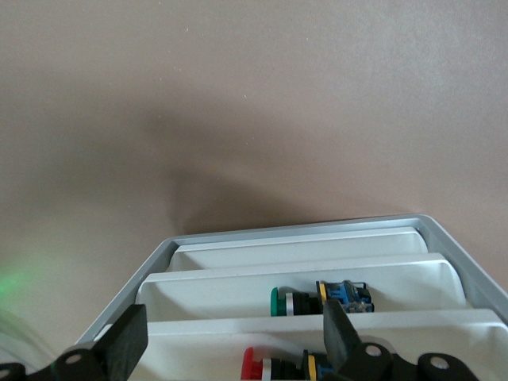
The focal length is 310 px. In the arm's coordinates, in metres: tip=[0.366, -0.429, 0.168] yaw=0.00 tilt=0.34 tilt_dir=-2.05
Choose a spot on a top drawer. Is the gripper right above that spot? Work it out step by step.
Top drawer: pixel (302, 247)
Spot straight below the gripper: (273, 190)
Error right in the picture ≈ 0.034 m
Error up in the picture ≈ -0.048 m
Picture right, in the arm's axes = (cos(yaw), sin(yaw)) = (cos(0.00), sin(0.00)) = (1.000, 0.000)
Picture up, in the arm's axes = (-sin(yaw), cos(yaw)) = (0.000, 1.000)
Move = error right · picture right + error up · picture up = 0.034 · (1.000, 0.000) + (-0.048) · (0.000, 1.000) = (0.034, -0.048) m
Goal = tip + move = (0.366, -0.429) + (0.034, -0.048) = (0.400, -0.477) m
Distance to move = √(0.034² + (-0.048)²) = 0.059 m
Lined up (within 0.02 m)? 0.059 ≥ 0.02, so no
